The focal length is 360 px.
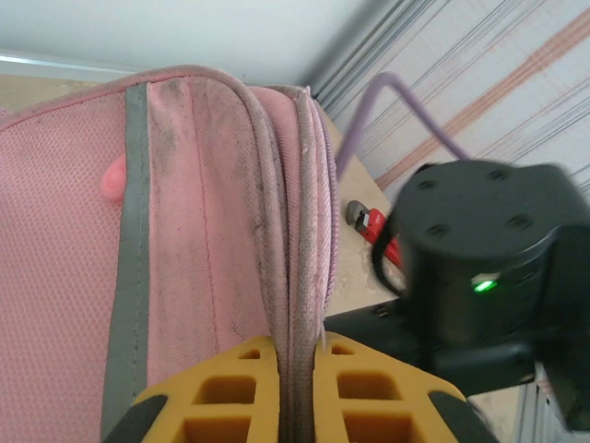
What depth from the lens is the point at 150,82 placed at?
154mm

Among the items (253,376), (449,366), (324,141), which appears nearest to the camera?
(253,376)

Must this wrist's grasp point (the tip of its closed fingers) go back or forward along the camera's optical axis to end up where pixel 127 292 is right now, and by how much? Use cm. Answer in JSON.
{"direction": "forward", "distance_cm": 4.4}

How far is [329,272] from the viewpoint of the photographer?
0.088 m

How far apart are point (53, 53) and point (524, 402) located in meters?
0.922

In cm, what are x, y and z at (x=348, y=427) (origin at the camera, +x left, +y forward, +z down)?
(-1.0, 6.0, 3.5)

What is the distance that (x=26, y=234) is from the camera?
14.9 centimetres

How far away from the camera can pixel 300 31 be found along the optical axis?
70.4 centimetres

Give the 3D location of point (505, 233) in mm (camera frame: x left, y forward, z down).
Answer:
(-75, 125, 5)

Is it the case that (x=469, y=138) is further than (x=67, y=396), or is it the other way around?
(x=469, y=138)

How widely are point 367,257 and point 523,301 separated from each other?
0.450 meters

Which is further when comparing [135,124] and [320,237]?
[135,124]

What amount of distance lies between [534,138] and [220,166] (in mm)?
697

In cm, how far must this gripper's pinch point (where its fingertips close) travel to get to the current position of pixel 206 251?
5.3

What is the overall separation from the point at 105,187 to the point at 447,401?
147mm

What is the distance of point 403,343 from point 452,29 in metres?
0.697

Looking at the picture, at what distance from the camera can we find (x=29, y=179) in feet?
0.507

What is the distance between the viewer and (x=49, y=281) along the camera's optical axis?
144 millimetres

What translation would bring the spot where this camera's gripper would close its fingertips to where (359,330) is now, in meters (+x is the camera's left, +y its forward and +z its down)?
(-0.034, 0.089, 0.023)

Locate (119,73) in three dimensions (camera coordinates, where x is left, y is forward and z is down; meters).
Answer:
(0.226, 0.469, -0.192)

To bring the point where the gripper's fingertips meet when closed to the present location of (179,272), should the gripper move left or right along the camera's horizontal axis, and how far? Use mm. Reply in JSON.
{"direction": "left", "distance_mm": 42}

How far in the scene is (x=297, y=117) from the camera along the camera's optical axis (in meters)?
0.103

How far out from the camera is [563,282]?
0.136 m

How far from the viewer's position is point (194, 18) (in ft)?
1.725

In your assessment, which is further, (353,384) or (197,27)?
(197,27)

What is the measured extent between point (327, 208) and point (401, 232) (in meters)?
0.062

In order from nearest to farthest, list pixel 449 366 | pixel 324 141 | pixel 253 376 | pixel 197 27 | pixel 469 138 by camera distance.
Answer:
pixel 253 376
pixel 324 141
pixel 449 366
pixel 197 27
pixel 469 138
